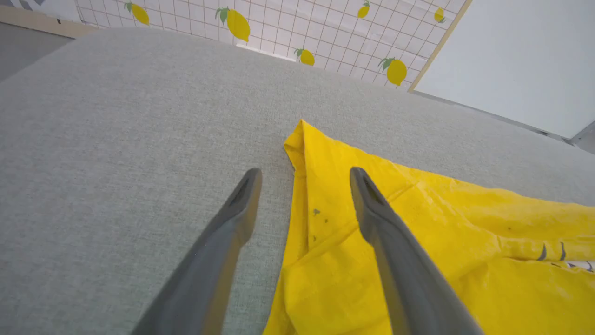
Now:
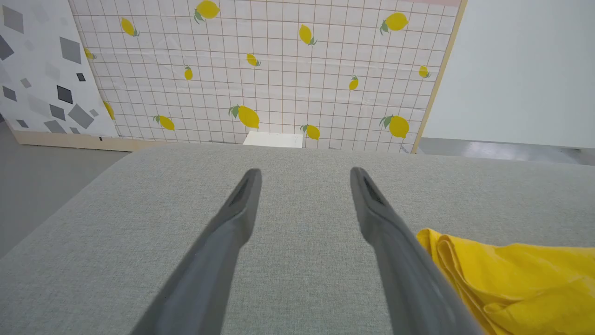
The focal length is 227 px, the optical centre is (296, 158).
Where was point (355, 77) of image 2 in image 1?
[367, 3]
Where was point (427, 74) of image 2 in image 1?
[442, 19]
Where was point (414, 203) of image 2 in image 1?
[414, 135]
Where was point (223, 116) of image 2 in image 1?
[209, 18]
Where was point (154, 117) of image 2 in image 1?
[125, 4]
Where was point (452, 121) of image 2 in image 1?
[447, 79]
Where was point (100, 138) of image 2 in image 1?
[58, 21]
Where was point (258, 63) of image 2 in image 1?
out of view
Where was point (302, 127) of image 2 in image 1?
[296, 51]
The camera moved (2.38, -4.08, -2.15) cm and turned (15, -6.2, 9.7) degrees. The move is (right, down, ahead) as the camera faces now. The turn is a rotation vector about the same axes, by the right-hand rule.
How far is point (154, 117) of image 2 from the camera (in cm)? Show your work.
Same point in image 1: (125, 4)
Lens distortion: too large to triangulate
Depth by eye ≈ 90.8 cm
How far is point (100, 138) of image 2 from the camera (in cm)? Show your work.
Same point in image 1: (58, 21)
Lens distortion: too large to triangulate
Depth by eye ≈ 98.4 cm
